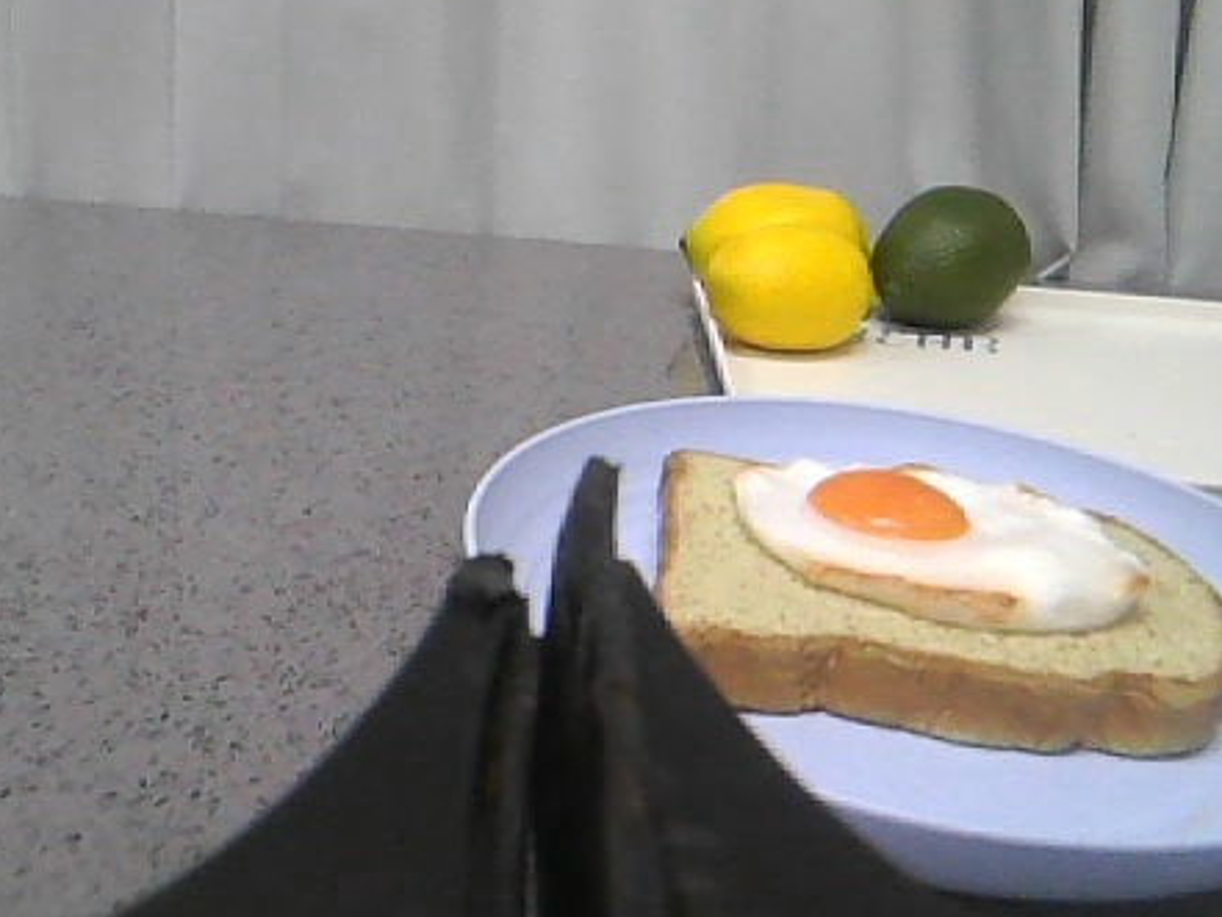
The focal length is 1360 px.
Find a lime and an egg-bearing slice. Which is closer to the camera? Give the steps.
Lime: at (951, 256), depth ~ 63.1 cm
Egg-bearing slice: at (932, 544), depth ~ 33.4 cm
Comparison: 33.4 < 63.1
Closer to the camera: egg-bearing slice
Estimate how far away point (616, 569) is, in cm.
11.1
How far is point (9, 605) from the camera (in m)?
0.341
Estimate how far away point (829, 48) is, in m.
0.765
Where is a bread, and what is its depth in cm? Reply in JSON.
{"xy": [1143, 685], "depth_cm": 30.2}
